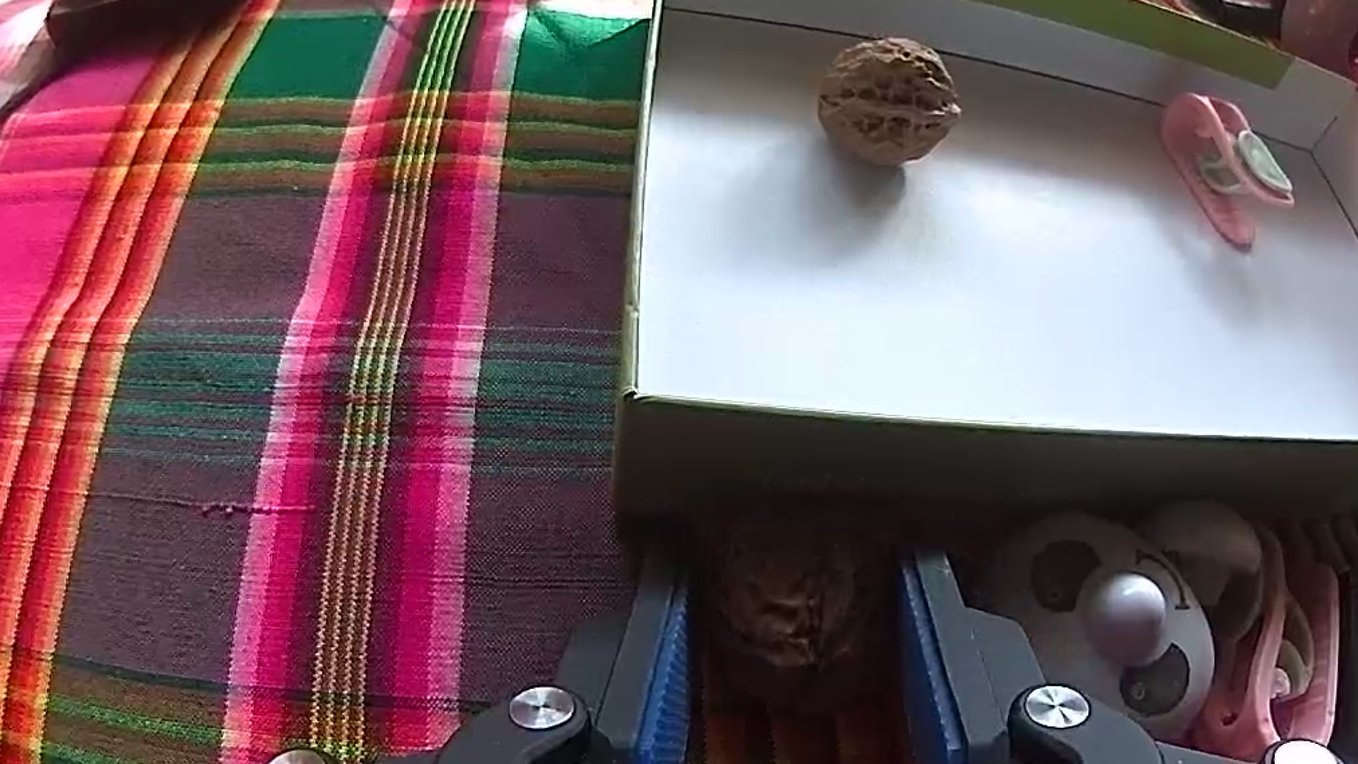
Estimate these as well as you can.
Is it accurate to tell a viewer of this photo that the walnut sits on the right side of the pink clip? no
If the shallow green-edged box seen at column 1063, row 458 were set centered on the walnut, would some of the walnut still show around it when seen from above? no
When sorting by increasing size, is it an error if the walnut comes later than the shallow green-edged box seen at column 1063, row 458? yes
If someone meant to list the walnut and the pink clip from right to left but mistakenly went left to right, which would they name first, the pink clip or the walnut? the walnut
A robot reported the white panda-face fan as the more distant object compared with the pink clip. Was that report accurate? no
